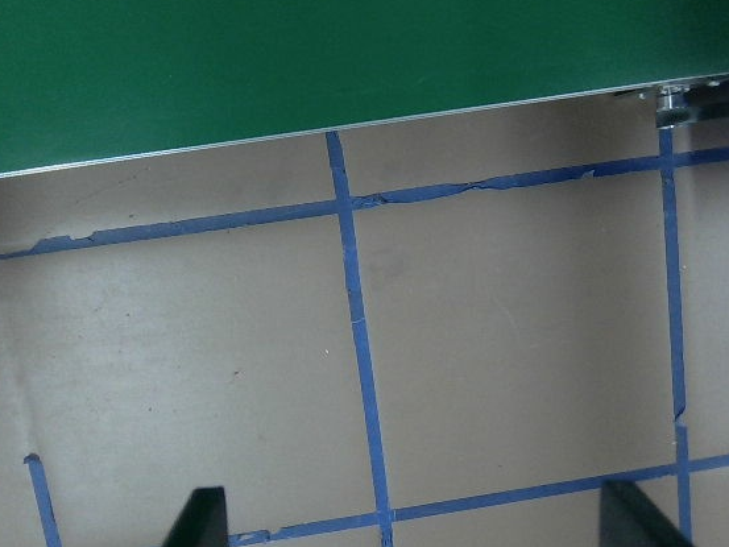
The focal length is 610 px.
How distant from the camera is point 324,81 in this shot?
13.73 inches

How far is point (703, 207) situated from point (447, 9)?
0.249 metres

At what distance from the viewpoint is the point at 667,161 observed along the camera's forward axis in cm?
44.4

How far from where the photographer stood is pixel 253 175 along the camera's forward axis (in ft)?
1.399

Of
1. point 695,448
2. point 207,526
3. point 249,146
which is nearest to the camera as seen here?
point 207,526

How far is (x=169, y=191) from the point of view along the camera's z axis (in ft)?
1.390

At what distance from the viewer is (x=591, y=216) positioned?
0.447 m

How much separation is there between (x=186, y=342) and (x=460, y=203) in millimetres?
220

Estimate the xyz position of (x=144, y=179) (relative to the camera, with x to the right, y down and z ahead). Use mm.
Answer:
(-151, -64, 421)

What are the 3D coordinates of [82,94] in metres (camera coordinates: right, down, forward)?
(-0.157, -0.100, 0.341)

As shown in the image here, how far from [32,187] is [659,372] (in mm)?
474

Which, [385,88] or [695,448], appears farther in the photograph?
[695,448]

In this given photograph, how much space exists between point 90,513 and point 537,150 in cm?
42.0

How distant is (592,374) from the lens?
465 millimetres

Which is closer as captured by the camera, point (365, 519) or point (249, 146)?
point (249, 146)

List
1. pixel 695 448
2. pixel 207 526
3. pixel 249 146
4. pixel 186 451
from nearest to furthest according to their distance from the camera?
pixel 207 526 < pixel 249 146 < pixel 186 451 < pixel 695 448

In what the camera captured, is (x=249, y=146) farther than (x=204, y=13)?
Yes

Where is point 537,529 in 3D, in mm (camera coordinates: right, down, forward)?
(135, 201, 480)

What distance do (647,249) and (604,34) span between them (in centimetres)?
17.0

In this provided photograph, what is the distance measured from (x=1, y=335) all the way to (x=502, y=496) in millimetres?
386

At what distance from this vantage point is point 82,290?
0.429 m

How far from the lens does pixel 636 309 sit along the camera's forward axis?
46.0 centimetres

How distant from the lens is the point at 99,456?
0.447 metres
